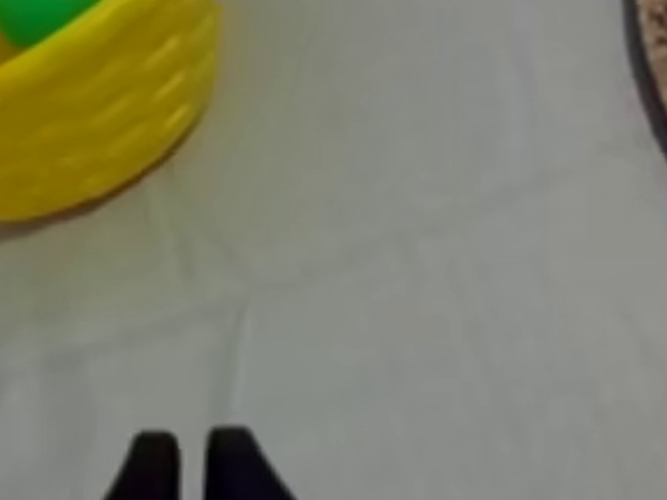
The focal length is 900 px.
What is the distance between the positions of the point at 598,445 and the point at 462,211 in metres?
0.109

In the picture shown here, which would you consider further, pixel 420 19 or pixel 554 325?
pixel 420 19

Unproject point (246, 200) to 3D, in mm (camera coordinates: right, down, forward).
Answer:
(-37, -21, 379)

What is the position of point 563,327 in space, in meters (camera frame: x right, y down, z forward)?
(0.091, 0.029, 0.343)

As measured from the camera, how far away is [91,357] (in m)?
0.361

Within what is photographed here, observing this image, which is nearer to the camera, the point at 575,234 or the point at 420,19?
the point at 575,234

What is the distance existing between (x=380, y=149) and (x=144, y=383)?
0.457 ft

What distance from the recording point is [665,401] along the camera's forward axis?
1.074 feet

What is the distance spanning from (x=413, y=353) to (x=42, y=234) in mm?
170

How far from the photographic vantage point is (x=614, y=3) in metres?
0.393

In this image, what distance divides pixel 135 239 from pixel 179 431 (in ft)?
0.285

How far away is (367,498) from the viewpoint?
0.329m

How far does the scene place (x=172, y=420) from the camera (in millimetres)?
347

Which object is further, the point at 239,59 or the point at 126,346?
the point at 239,59

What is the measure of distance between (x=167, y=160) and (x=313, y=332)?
4.07 inches

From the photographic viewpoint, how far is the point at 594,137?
0.371 m

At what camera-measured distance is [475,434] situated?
0.332 m

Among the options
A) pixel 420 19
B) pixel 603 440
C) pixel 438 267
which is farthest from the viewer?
pixel 420 19

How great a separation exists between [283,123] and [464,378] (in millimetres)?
136

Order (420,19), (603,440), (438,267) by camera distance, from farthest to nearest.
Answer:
(420,19) → (438,267) → (603,440)

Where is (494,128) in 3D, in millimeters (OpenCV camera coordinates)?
(70, -52, 378)

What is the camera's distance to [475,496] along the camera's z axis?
32.4 cm

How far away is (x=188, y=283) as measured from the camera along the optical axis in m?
0.368
